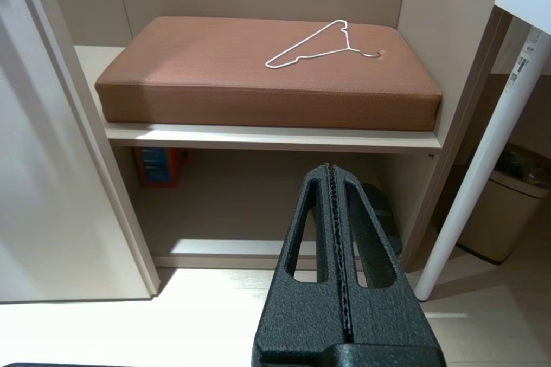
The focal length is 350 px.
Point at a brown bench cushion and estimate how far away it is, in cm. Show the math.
Position in the image: (251, 81)
Opposite edges: (106, 68), (430, 78)
Apparent span = √((430 - 106)² + (78 - 68)²) = 324 px
Physical span ≈ 68.6 cm
Distance = focal length × physical span / apparent span = 350 × 68.6 / 324 = 74.1 cm
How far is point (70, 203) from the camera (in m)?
0.680
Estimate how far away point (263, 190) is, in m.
1.138
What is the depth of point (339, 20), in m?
1.018
